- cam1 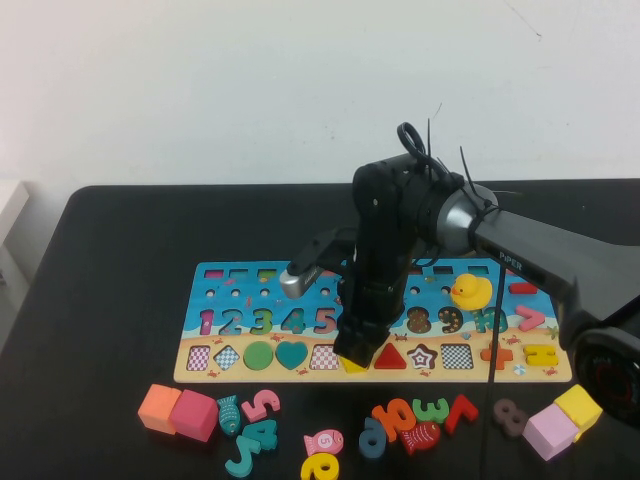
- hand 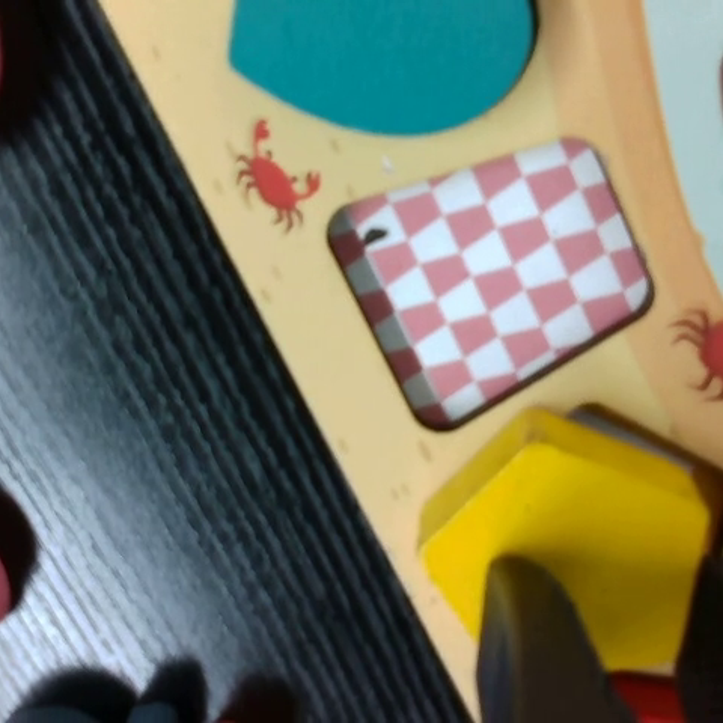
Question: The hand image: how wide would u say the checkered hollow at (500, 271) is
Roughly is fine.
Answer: approximately 33 millimetres

